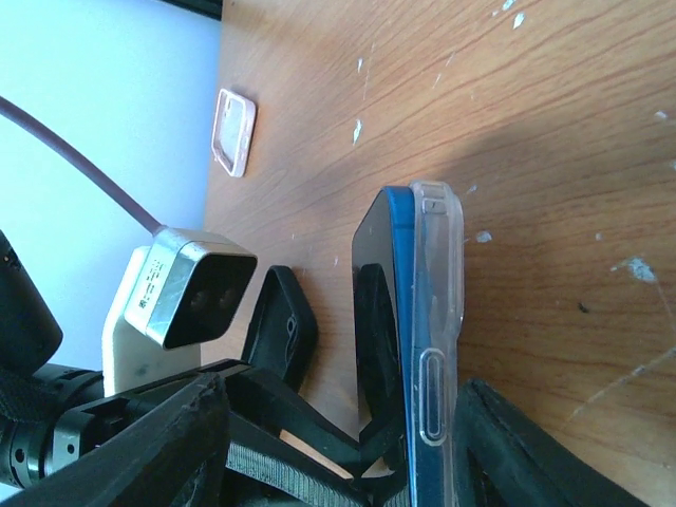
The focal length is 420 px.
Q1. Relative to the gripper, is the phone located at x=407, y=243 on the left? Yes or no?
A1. No

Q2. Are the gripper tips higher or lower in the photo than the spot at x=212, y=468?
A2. Higher.

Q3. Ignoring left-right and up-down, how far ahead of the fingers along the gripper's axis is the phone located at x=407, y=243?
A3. 1.8 centimeters.

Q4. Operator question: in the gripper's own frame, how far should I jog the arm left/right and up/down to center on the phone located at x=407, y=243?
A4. Right by 1.5 centimeters, up by 3.0 centimeters.

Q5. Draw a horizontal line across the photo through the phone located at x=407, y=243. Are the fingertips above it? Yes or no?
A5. No.

